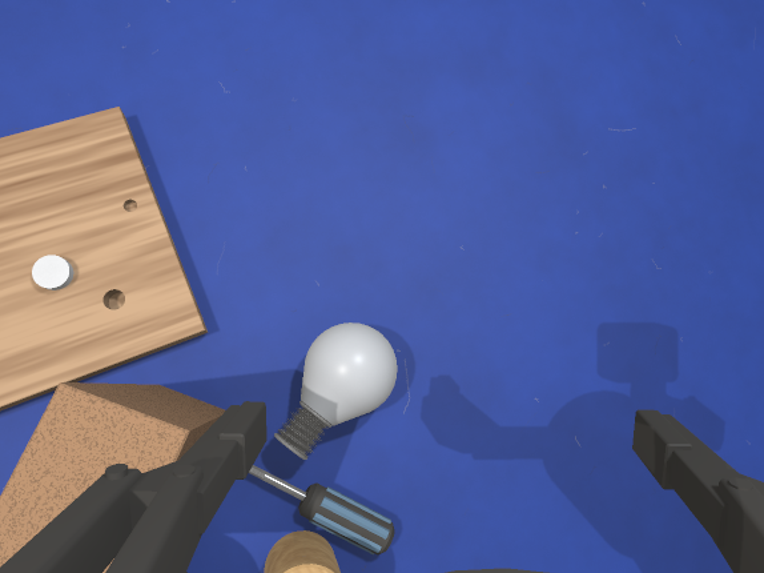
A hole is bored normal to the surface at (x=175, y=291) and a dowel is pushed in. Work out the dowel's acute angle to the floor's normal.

0°.

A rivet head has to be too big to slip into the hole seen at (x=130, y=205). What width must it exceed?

0.8 cm.

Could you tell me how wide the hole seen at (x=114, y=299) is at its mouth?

1.3 cm.

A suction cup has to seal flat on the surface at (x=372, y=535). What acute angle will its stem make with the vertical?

6°.

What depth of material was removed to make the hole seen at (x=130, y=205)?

0.6 cm.

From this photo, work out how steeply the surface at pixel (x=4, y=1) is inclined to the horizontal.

0°.

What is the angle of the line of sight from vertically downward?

14°.

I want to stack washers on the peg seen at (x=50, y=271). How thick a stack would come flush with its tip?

0.7 cm.

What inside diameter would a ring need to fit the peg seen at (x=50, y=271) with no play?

2.0 cm.

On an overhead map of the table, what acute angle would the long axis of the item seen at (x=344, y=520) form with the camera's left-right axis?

28°.

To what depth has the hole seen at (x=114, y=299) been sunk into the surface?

1.3 cm.

